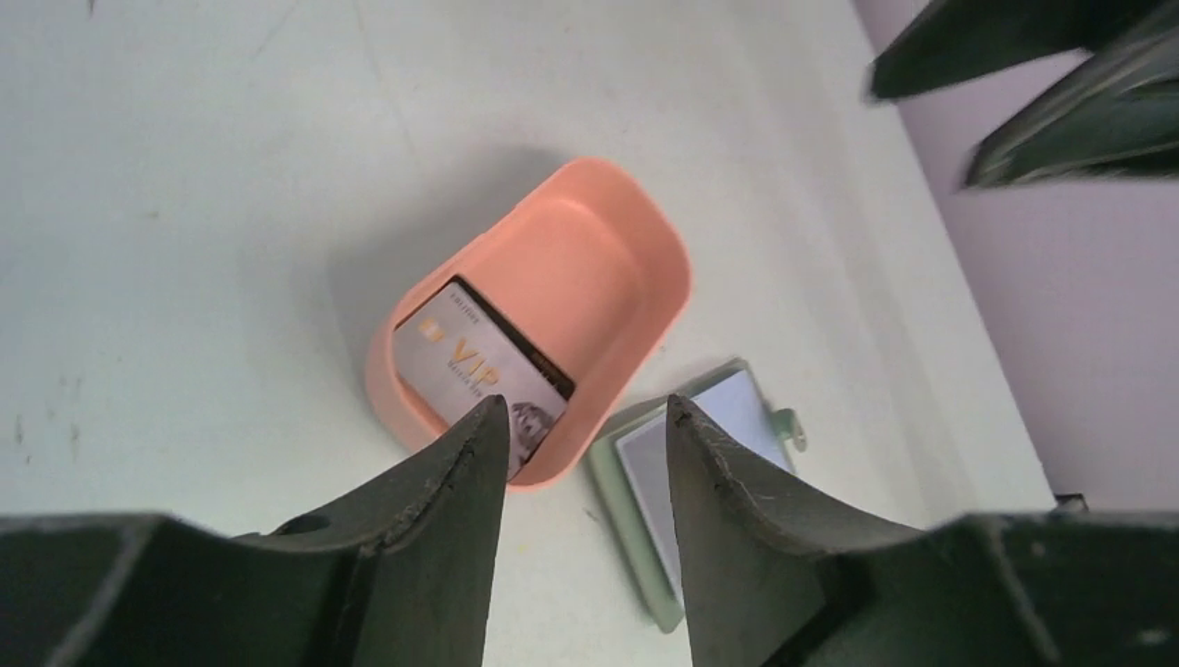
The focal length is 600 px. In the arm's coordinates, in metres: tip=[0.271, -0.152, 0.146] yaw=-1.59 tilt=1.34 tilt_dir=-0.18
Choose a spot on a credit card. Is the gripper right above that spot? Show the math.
Credit card: at (465, 355)
Going straight down, the gripper lands at: (403, 484)
Error right in the image ≈ 0.020 m
Error up in the image ≈ 0.061 m
Image right, in the arm's axes = (cos(yaw), sin(yaw)) = (cos(-1.59), sin(-1.59)) = (-0.019, -1.000)
Image up, in the arm's axes = (-sin(yaw), cos(yaw)) = (1.000, -0.019)
Move = error right × image right + error up × image up = 0.020 × (-0.019, -1.000) + 0.061 × (1.000, -0.019) = (0.061, -0.021) m
Target = tip + move = (0.271, -0.152) + (0.061, -0.021) = (0.332, -0.173) m
Length of the move = √(0.061² + (-0.021)²) = 0.065 m
Lined up (within 0.02 m)? 0.065 ≥ 0.02, so no
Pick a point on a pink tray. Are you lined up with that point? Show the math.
Pink tray: at (579, 267)
Going straight down, the gripper lands at: (403, 484)
Error right in the image ≈ 0.085 m
Error up in the image ≈ 0.131 m
Image right, in the arm's axes = (cos(yaw), sin(yaw)) = (cos(-1.59), sin(-1.59)) = (-0.019, -1.000)
Image up, in the arm's axes = (-sin(yaw), cos(yaw)) = (1.000, -0.019)
Move = error right × image right + error up × image up = 0.085 × (-0.019, -1.000) + 0.131 × (1.000, -0.019) = (0.129, -0.087) m
Target = tip + move = (0.271, -0.152) + (0.129, -0.087) = (0.400, -0.239) m
Length of the move = √(0.129² + (-0.087)²) = 0.156 m
Lined up (within 0.02 m)? 0.156 ≥ 0.02, so no
